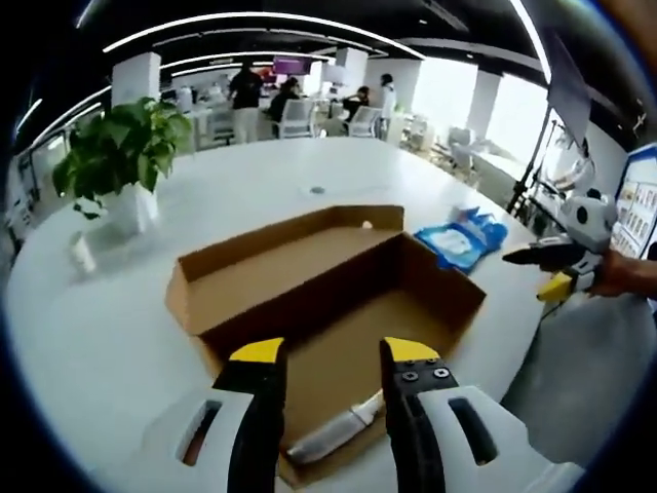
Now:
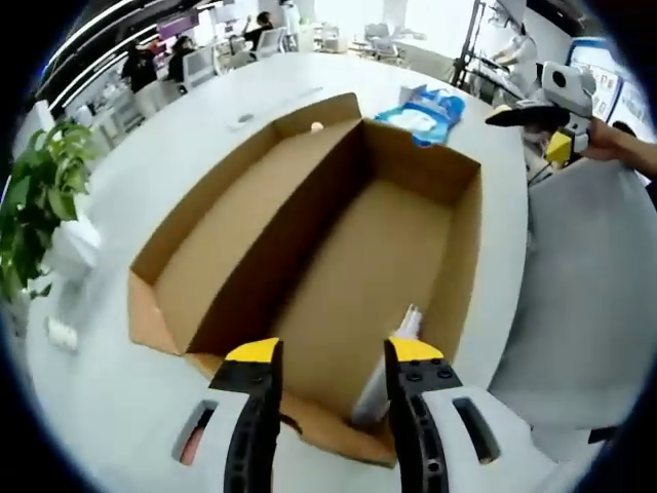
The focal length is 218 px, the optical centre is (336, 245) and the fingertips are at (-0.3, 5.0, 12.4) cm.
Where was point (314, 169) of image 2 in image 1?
[346, 262]
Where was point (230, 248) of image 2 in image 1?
[256, 291]
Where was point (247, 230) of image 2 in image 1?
[273, 287]
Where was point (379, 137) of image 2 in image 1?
[411, 251]
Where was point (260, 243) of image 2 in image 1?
[275, 302]
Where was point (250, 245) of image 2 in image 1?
[269, 299]
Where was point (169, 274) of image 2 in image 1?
[207, 283]
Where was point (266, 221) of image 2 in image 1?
[291, 286]
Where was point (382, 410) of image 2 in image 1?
[329, 447]
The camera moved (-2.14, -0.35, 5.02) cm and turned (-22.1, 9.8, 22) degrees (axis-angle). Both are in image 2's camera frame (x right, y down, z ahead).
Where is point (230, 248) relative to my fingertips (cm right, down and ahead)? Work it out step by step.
Match in image 1: (256, 291)
Lens distortion: small
With the camera's turn undone = (256, 291) rotated by (22.1, -9.8, -22) degrees = (223, 243)
Parallax in x = 223 - 230 = -7 px, too small to triangulate
Depth: about 15.7 cm
Right of the camera: about -8.3 cm
Down from the camera: about 0.2 cm
Offset = (right, down, depth) - fingertips = (-8.3, 0.2, 15.7) - (-0.3, 5.0, 12.4) = (-8.0, -4.8, 3.3) cm
Between the fingers? no
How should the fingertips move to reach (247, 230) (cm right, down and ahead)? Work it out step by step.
Match in image 1: (273, 287)
Lens distortion: small
With the camera's turn undone = (273, 287) rotated by (22.1, -9.8, -22) degrees = (238, 233)
Parallax in x = 238 - 247 = -9 px, too small to triangulate
Depth: about 16.1 cm
Right of the camera: about -6.9 cm
Down from the camera: about -1.1 cm
Offset = (right, down, depth) - fingertips = (-6.9, -1.1, 16.1) - (-0.3, 5.0, 12.4) = (-6.6, -6.1, 3.7) cm
Between the fingers? no
